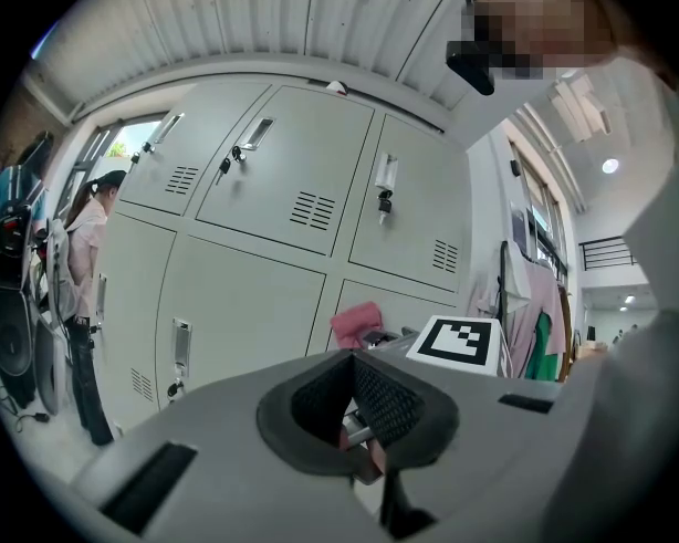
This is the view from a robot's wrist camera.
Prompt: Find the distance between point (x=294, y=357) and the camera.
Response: 25.9 centimeters

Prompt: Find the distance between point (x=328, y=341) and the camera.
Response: 27.1 centimeters

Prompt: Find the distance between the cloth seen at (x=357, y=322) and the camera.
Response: 25.4 centimeters

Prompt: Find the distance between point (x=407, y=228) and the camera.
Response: 31.3 centimeters

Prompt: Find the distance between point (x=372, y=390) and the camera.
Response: 8.2 centimeters

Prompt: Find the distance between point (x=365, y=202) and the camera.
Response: 30.2 centimeters

